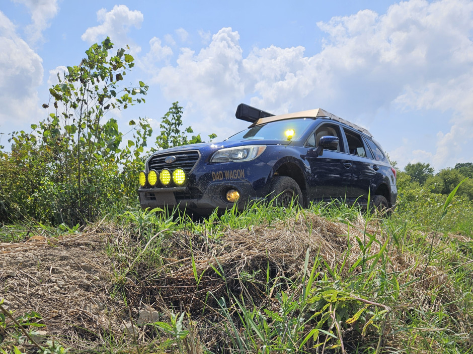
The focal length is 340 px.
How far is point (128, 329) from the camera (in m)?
1.82
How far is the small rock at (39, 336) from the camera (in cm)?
167.4
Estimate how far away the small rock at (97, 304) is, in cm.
196.9
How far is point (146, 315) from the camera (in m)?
1.90
